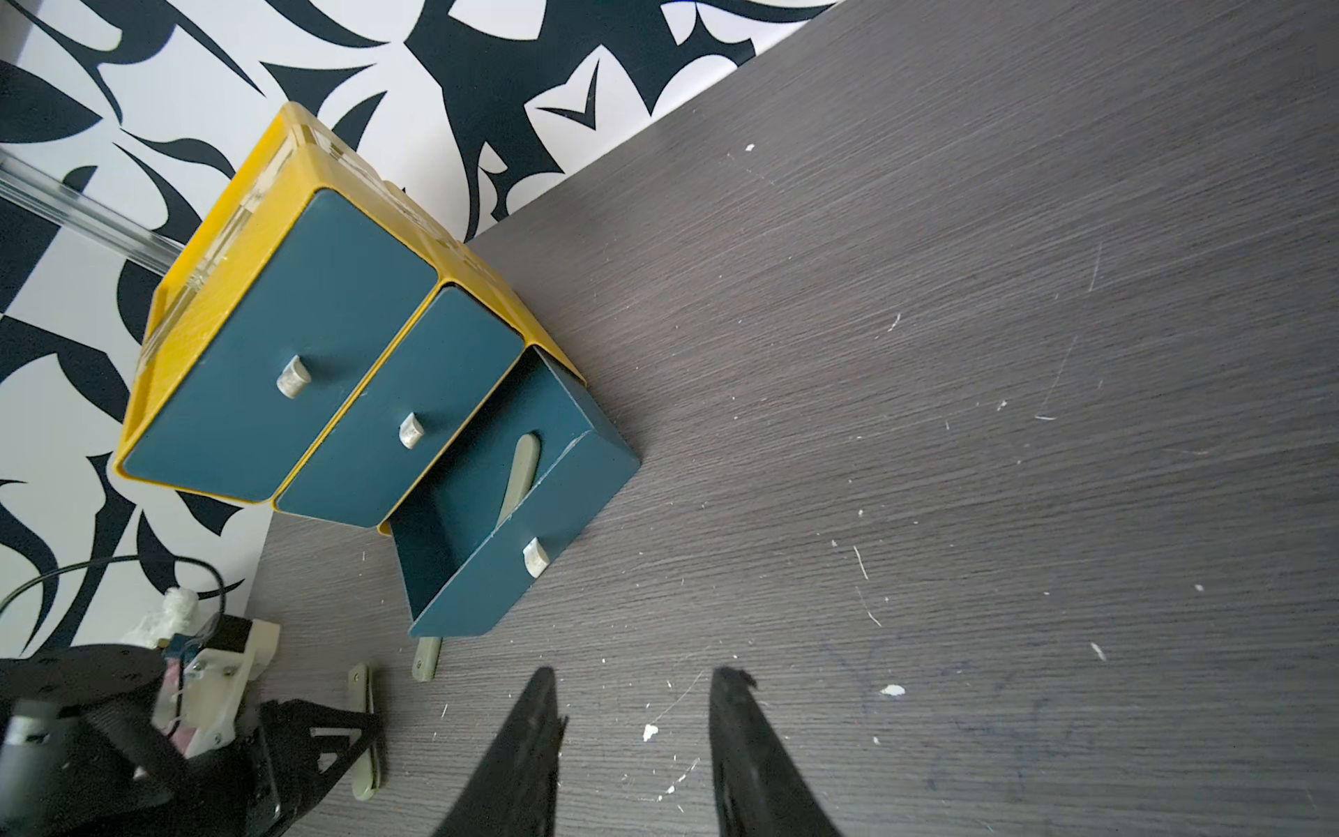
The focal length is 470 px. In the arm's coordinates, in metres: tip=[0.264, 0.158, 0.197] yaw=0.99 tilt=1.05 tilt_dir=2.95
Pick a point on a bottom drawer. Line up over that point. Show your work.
Bottom drawer: at (532, 402)
Going straight down, the gripper lands at: (856, 681)
Error right in the picture ≈ -0.241 m
Error up in the picture ≈ 0.211 m
Picture right, in the arm's axes = (cos(yaw), sin(yaw)) = (cos(0.99), sin(0.99)) = (0.549, 0.836)
Picture up, in the arm's axes = (-sin(yaw), cos(yaw)) = (-0.836, 0.549)
Move = error right × picture right + error up × picture up = -0.241 × (0.549, 0.836) + 0.211 × (-0.836, 0.549) = (-0.309, -0.086) m
New position = tip + move = (0.264, 0.158) + (-0.309, -0.086) = (-0.045, 0.072) m
Distance to move = √((-0.309)² + (-0.086)²) = 0.321 m
Lined up before the move (within 0.02 m)? 0.321 ≥ 0.02, so no
